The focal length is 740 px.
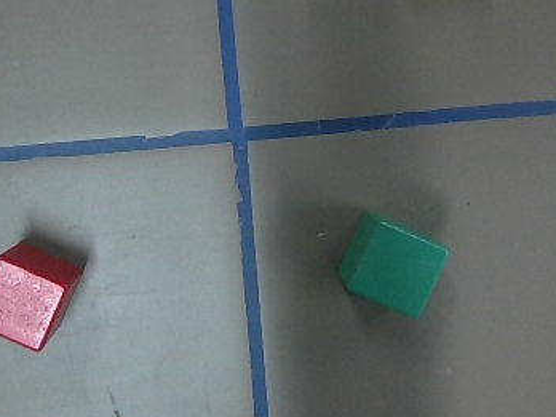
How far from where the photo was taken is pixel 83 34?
484 millimetres

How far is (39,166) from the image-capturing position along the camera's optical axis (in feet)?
1.63

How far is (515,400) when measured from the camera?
543 mm

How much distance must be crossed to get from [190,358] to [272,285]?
0.08 m

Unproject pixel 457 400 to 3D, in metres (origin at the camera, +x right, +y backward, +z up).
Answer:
(0.126, -0.541, -0.135)

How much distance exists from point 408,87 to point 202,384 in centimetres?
25.1

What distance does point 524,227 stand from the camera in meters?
0.52

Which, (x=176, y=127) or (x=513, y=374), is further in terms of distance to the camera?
(x=513, y=374)

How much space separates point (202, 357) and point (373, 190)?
0.17 m

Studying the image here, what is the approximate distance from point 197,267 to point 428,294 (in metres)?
0.15

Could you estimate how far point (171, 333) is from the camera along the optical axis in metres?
0.52

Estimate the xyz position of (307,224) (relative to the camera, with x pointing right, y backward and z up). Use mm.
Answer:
(20, -514, -11)

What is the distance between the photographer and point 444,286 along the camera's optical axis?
20.75 inches

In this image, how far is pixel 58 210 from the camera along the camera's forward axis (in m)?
0.50

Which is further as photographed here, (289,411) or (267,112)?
(289,411)

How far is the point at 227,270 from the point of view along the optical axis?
0.52 m

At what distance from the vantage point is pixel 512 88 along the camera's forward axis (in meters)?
0.51

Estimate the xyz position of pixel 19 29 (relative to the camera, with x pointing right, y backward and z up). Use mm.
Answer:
(-172, -480, 120)

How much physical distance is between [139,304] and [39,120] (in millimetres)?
145

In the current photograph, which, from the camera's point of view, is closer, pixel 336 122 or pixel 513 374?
pixel 336 122

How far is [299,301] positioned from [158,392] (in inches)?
4.70
